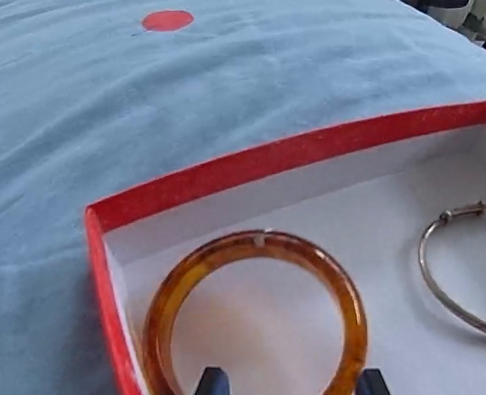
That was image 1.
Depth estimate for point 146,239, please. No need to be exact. ~157 mm.
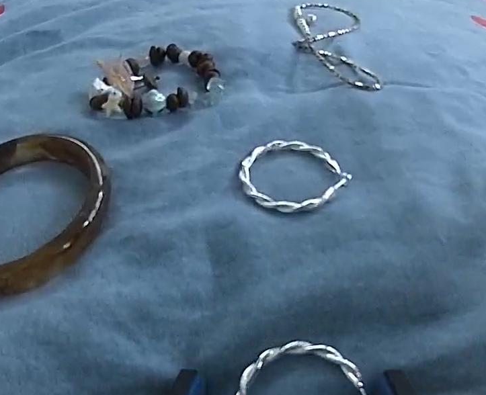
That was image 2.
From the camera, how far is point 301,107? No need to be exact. ~194 mm.
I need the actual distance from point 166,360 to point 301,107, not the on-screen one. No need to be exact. ~134 mm.
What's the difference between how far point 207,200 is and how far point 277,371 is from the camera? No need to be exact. ~43 mm.
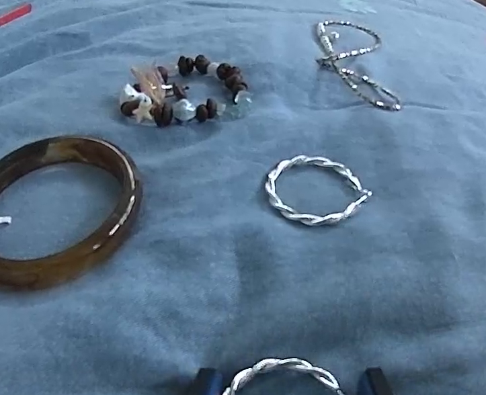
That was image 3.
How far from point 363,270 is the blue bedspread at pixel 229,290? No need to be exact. ~48 mm.
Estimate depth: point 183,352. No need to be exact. ~114 mm.
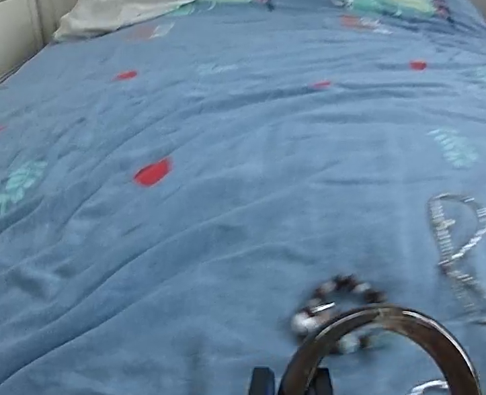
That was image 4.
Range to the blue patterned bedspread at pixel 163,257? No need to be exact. ~322 mm.
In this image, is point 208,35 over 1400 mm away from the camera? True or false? False.
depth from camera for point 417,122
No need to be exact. ~510 mm.
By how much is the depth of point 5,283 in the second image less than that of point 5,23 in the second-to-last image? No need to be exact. 188 mm.
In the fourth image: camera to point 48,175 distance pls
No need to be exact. ~458 mm.
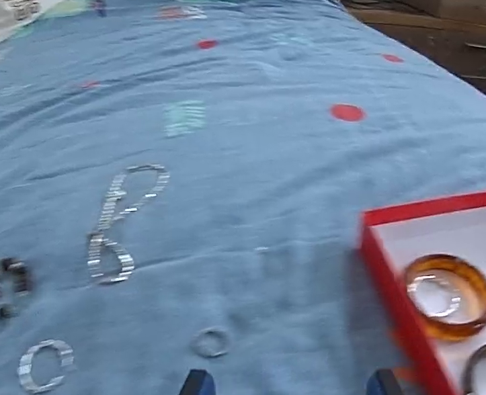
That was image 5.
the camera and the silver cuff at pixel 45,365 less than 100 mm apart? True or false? False.
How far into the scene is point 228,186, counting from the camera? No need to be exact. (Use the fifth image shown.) ~382 mm.
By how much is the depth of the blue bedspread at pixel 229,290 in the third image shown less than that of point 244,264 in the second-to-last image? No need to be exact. 179 mm.
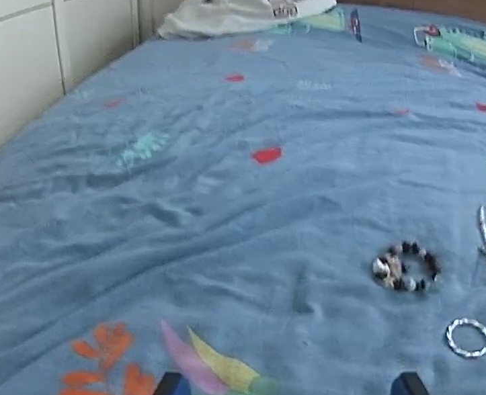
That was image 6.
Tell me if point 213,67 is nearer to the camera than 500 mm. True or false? False.
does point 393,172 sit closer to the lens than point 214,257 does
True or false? False.
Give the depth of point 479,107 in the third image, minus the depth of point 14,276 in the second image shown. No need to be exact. 129 mm.
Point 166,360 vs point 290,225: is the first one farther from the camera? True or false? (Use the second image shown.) False.
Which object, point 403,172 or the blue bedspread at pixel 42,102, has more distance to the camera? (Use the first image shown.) The blue bedspread at pixel 42,102.
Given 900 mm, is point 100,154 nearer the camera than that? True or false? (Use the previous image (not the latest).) True.
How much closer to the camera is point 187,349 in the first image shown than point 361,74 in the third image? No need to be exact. 111 mm.
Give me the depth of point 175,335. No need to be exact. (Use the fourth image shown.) ~263 mm.
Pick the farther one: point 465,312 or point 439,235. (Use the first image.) Point 439,235.
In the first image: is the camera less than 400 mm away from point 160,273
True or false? True.
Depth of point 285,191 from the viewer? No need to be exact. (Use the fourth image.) ~377 mm.
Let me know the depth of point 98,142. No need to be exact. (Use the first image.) ~211 mm.
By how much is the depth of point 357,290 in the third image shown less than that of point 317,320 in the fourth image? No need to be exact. 129 mm.
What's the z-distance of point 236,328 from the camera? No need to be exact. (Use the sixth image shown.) ~315 mm.
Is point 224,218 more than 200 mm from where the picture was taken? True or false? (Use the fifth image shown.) True.
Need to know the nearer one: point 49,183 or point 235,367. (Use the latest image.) Point 235,367.
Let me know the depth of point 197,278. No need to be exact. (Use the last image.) ~363 mm.
